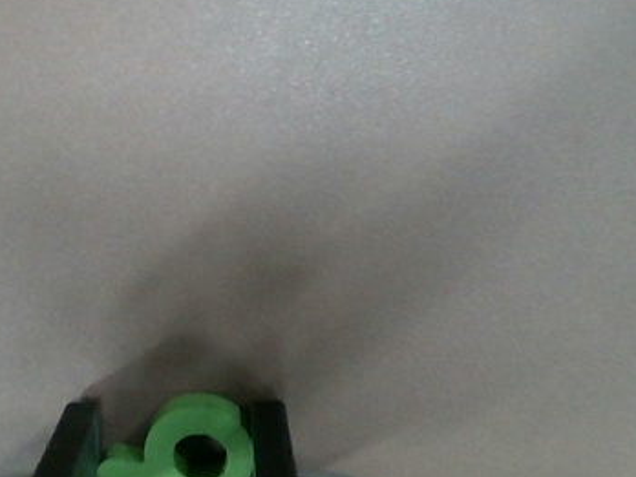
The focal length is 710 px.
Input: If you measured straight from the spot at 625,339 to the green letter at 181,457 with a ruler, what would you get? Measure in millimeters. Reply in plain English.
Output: A string stretched from the spot at 625,339 to the green letter at 181,457 would measure 99mm.
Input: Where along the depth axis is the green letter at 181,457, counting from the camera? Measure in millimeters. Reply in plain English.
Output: From the look of it, the green letter at 181,457 is 158mm from the camera.
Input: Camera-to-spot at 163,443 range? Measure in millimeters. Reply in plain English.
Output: Along the camera's viewing axis, the spot at 163,443 is 152mm out.
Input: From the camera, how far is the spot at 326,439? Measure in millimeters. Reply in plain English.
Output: The distance from the camera to the spot at 326,439 is 161mm.
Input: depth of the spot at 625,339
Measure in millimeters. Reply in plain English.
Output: In camera coordinates, the spot at 625,339 has a depth of 161mm.
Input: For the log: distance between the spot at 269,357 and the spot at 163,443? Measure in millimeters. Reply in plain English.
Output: The Euclidean distance from the spot at 269,357 to the spot at 163,443 measures 29mm.
